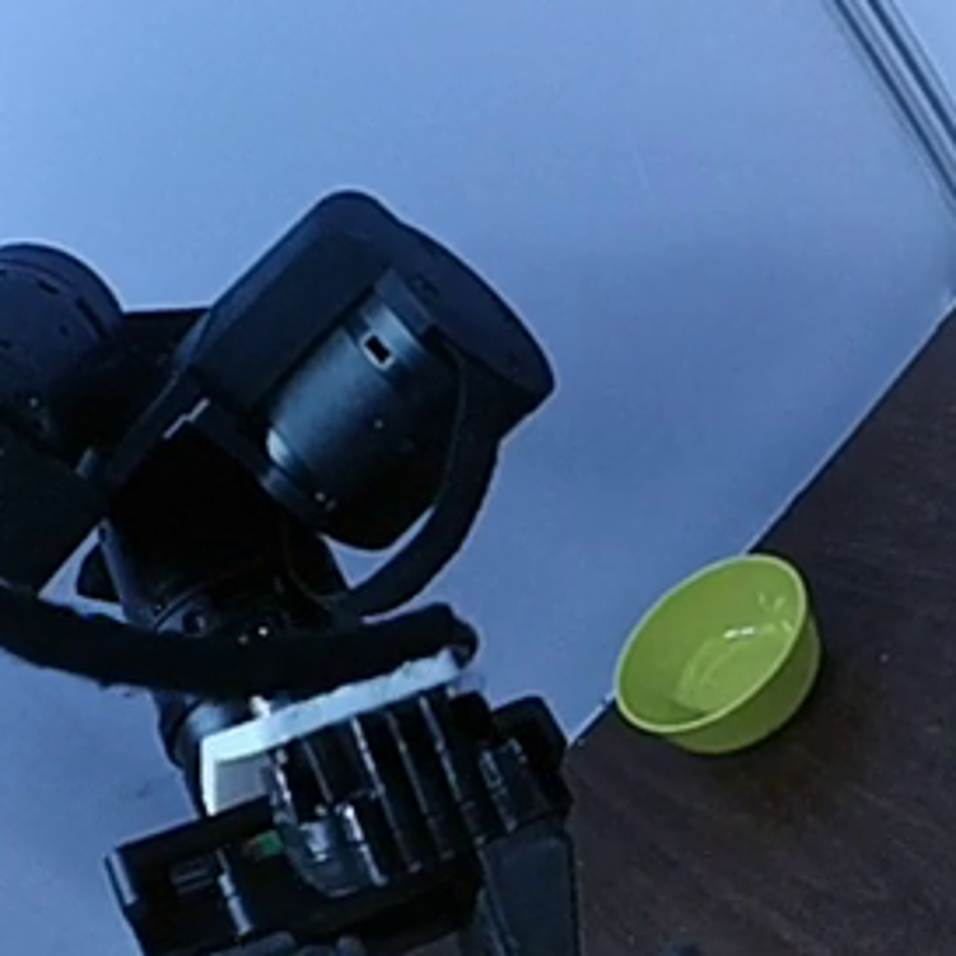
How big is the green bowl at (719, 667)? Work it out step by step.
Physical span ≈ 10.7 cm
Edge pixels: (653, 729), (799, 583)
Span in pixels = √((799 − 653)² + (729 − 583)²) = 206 px
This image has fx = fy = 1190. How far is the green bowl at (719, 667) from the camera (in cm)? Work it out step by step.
Depth = focal length × physical span / span in pixels = 1190 × 10.7 / 206 = 61.8 cm
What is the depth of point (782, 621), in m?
0.603
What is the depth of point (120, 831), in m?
0.642
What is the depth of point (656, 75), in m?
0.720
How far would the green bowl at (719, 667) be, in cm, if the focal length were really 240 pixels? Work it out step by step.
Depth = focal length × physical span / span in pixels = 240 × 10.7 / 206 = 12.5 cm
